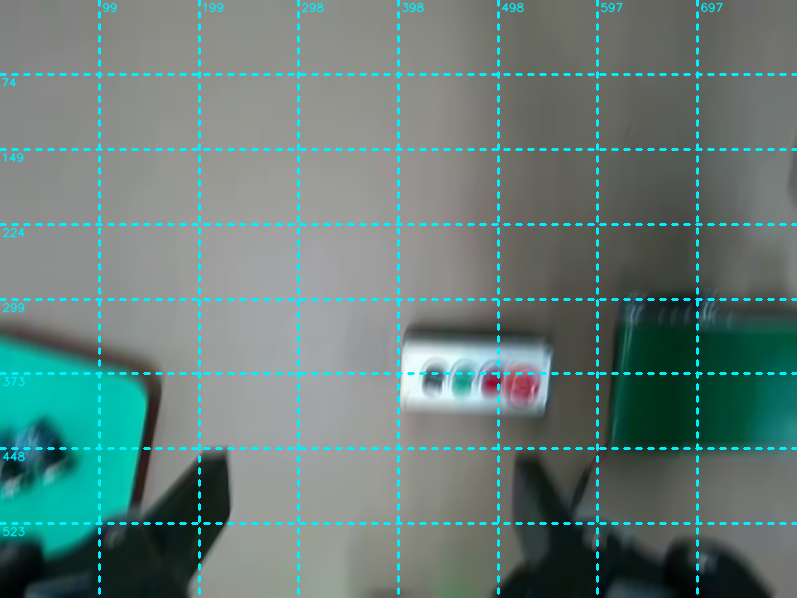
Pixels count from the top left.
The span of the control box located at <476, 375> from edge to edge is 79 millimetres.
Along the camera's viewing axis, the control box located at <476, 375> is 552 millimetres out.
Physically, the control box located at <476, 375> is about 171 millimetres in length.
